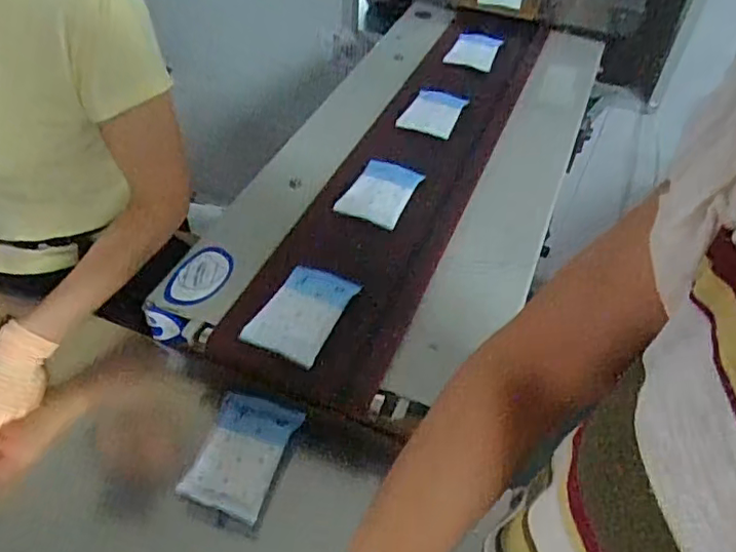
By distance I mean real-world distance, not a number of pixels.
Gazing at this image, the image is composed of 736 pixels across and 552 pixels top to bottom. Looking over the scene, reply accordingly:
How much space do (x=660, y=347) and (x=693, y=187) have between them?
0.072 meters

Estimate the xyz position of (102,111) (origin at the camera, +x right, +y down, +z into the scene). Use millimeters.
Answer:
(-298, -184, 679)

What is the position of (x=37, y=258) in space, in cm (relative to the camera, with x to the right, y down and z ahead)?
(-42.5, -2.3, 77.8)

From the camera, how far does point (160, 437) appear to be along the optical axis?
3.372ft

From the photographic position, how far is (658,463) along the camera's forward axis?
0.239 m

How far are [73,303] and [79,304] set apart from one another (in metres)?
0.010

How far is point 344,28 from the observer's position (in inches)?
54.44

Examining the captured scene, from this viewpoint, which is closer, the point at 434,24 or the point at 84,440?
the point at 84,440

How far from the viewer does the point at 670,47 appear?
1349 millimetres

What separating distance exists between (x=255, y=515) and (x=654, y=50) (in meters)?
1.276

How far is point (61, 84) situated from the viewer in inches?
25.64

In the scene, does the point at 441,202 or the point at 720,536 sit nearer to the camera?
the point at 720,536

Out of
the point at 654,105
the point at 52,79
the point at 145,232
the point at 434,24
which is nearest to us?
the point at 52,79

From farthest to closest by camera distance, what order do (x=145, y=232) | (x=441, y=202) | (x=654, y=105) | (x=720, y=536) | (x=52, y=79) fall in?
(x=654, y=105), (x=441, y=202), (x=145, y=232), (x=52, y=79), (x=720, y=536)

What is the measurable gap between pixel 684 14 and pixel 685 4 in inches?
0.79

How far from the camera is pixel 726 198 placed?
0.242 meters

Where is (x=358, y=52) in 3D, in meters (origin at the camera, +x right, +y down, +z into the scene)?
(-0.024, -0.569, 1.540)

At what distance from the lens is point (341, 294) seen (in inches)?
28.53

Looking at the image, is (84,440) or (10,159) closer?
(10,159)

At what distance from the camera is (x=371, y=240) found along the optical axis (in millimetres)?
847

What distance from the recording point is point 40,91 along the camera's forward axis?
0.662 m

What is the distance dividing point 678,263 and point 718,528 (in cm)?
11.0

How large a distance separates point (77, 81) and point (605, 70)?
3.449ft
